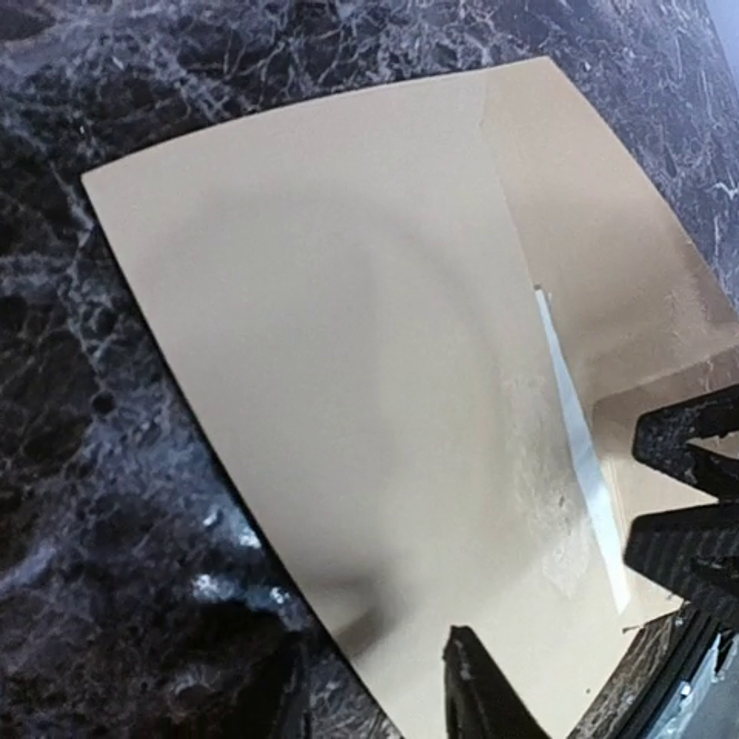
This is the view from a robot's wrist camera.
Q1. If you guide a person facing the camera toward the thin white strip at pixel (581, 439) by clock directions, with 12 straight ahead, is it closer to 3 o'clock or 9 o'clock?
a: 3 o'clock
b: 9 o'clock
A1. b

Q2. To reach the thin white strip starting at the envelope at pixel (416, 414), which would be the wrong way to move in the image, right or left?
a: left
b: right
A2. a

